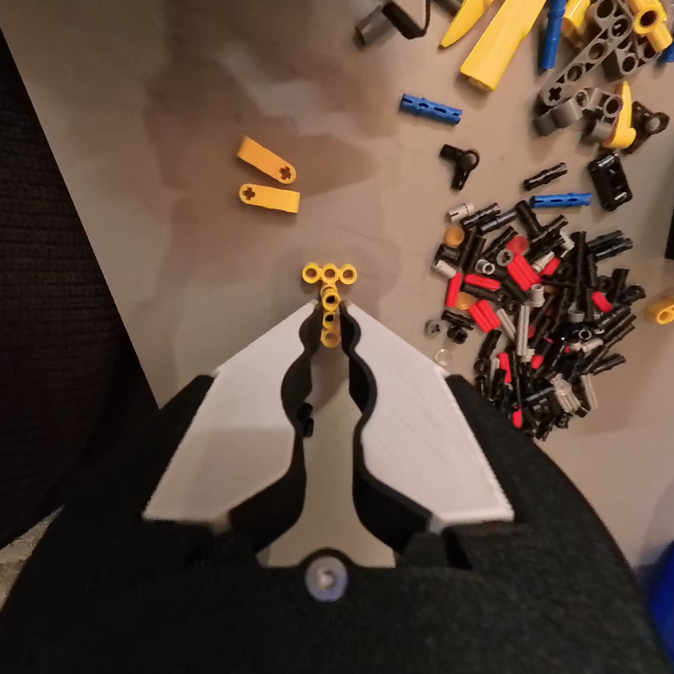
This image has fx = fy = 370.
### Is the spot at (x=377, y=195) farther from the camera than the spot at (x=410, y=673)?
Yes

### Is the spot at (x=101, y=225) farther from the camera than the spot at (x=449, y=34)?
Yes

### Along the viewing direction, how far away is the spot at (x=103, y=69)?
5.5 inches

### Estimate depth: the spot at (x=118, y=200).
6.1 inches

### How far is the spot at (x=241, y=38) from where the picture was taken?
5.4 inches

